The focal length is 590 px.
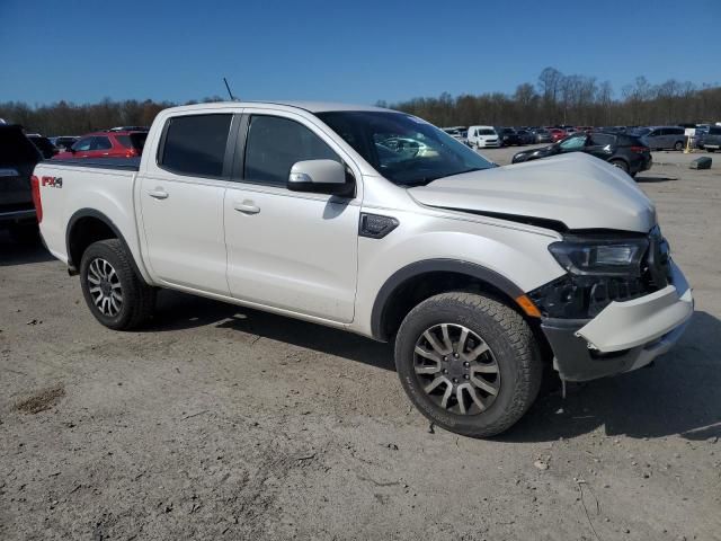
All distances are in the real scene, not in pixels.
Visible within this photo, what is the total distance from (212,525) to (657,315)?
235 centimetres

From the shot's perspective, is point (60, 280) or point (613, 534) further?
point (60, 280)

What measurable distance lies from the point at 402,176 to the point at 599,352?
154 cm

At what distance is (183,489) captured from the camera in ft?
9.46

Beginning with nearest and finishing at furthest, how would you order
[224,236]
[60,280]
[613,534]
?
[613,534] → [224,236] → [60,280]

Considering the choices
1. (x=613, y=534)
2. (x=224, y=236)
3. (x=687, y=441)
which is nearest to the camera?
(x=613, y=534)

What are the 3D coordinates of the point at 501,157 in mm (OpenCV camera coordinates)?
(8566, -6859, 35688)

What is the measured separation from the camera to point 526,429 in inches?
133

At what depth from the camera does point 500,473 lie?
9.80 ft

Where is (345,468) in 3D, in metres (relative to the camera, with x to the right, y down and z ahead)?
(-0.08, 1.03, 3.06)

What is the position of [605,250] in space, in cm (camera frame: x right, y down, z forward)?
(120, -10, 288)

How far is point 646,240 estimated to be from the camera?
2.98 m

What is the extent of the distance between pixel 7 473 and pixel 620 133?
19.4 metres

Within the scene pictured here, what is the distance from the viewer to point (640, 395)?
3.74m

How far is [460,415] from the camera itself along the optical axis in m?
3.29

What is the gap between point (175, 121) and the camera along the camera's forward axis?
459 centimetres

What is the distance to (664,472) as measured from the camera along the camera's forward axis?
2.95 m

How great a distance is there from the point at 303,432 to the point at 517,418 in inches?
47.6

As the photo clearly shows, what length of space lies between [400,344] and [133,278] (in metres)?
2.57

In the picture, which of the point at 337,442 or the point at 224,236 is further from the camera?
the point at 224,236

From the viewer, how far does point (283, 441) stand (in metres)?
3.32

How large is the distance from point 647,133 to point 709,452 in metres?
42.5

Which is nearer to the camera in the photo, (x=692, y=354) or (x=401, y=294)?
(x=401, y=294)
